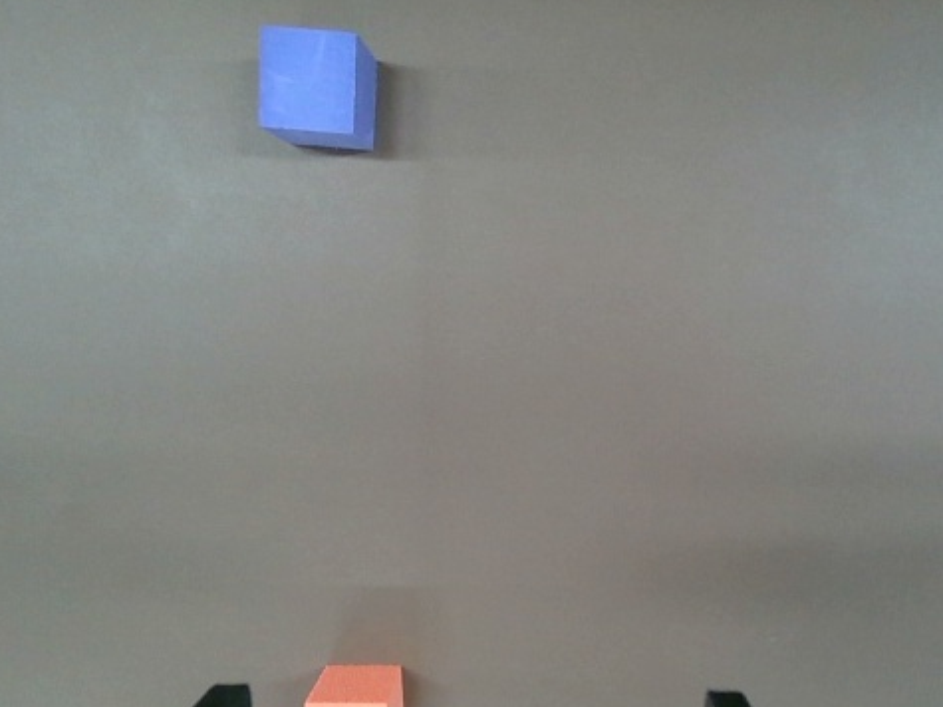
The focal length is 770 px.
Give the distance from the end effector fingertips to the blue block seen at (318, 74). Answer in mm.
About 434 mm

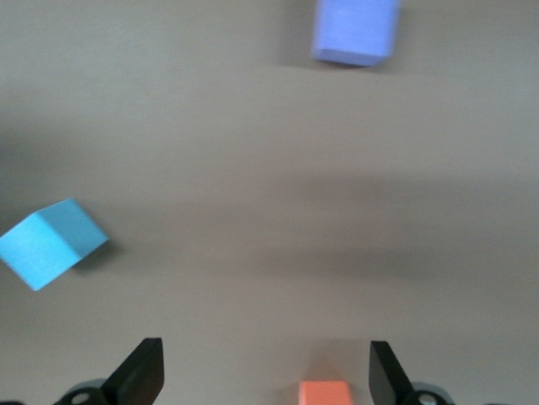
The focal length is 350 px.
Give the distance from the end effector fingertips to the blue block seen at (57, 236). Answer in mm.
About 287 mm

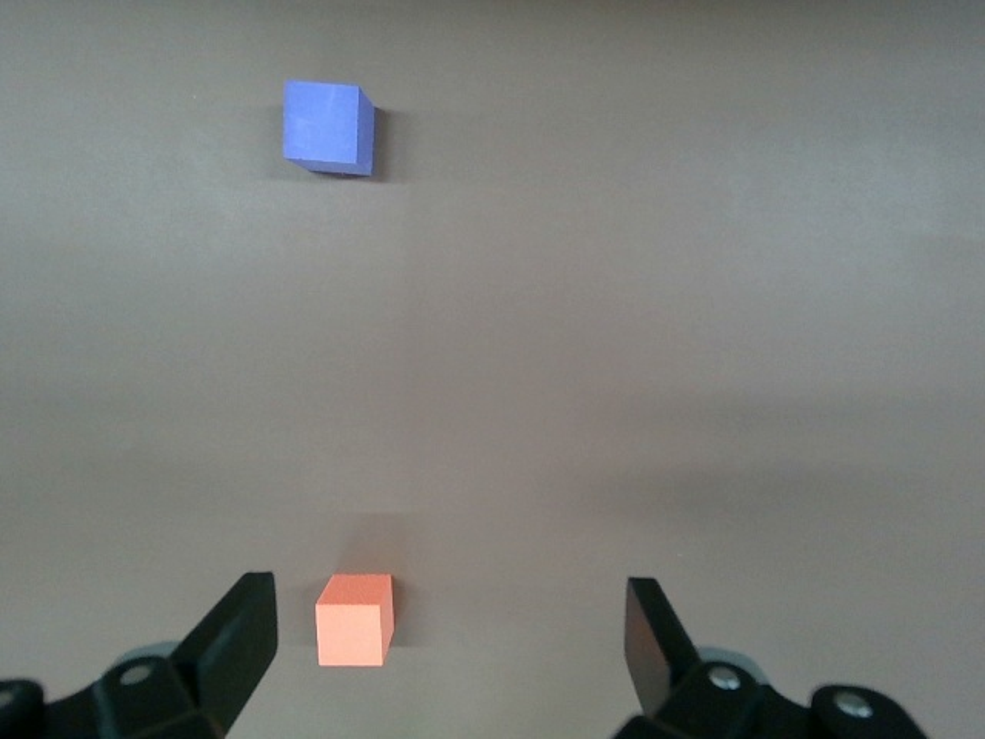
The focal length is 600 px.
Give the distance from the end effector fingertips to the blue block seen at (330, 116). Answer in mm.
About 427 mm

